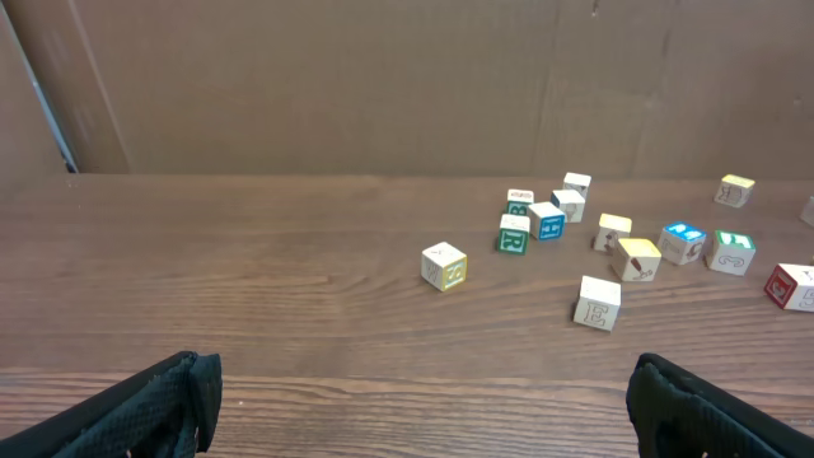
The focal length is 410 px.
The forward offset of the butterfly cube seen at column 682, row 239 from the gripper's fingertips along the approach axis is 29 cm.
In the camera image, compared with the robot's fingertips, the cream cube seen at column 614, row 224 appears higher.
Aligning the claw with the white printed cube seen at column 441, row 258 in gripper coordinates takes 3 cm to the right and 12 cm down.
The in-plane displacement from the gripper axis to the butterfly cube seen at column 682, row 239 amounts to 27 cm to the right and 12 cm down.
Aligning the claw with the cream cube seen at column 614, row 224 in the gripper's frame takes 22 cm to the right and 11 cm down.
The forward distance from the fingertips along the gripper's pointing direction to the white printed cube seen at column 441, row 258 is 26 cm.
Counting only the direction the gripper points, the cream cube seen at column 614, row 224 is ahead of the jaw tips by 32 cm.
